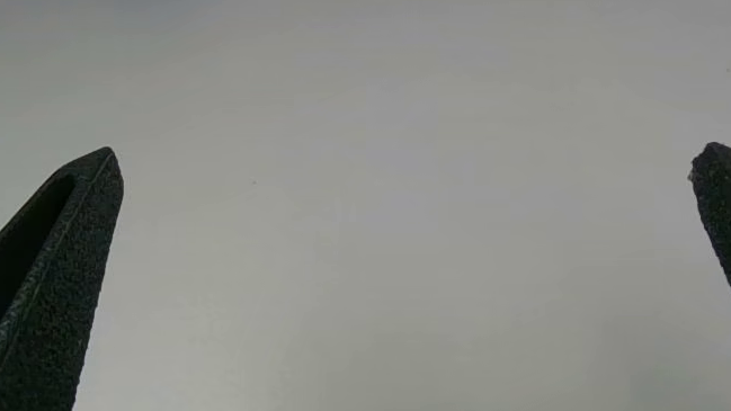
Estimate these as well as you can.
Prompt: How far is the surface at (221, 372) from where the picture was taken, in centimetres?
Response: 25.2 centimetres

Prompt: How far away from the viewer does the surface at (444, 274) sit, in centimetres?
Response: 27.8 centimetres

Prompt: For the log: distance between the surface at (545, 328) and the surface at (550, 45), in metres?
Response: 0.191 metres

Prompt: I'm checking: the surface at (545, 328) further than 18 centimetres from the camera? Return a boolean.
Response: True

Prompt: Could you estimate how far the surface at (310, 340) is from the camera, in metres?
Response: 0.259 metres

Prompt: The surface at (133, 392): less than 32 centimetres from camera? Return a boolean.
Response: True

